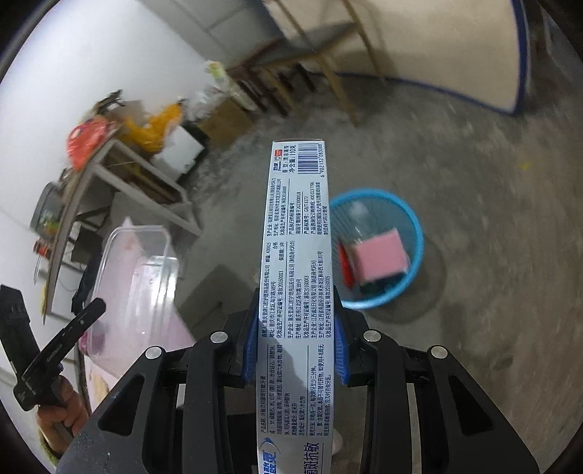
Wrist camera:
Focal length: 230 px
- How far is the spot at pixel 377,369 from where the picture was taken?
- 2.3in
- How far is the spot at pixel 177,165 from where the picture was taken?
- 60.4in
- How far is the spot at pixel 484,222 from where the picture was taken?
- 18.9in
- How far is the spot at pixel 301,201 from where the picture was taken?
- 4.6in
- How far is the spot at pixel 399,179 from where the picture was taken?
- 27.1in
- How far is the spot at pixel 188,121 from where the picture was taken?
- 59.5in
